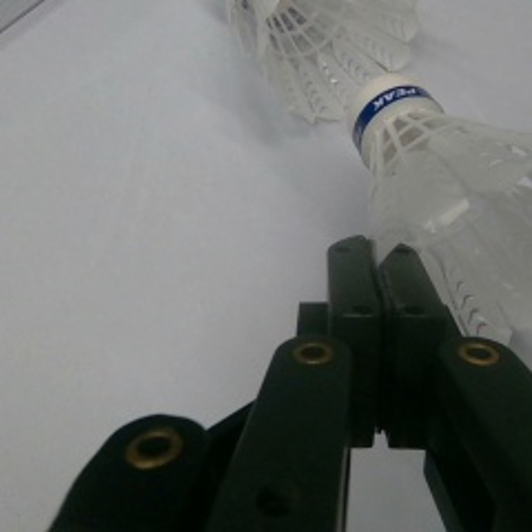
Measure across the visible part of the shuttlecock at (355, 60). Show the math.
Real size ≈ 6.3 cm
Edge pixels: (258, 60), (408, 60)
Size in pixels = 408 - 258 = 150 px
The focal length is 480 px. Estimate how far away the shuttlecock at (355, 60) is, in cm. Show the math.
Depth = focal length * real size / size in pixels = 480 * 6.3 / 150 = 20.2 cm
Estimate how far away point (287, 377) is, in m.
0.068
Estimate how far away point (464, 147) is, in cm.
11.9
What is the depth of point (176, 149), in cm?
19.1
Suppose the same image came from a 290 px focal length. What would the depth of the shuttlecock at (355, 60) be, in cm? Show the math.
Depth = focal length * real size / size in pixels = 290 * 6.3 / 150 = 12.2 cm
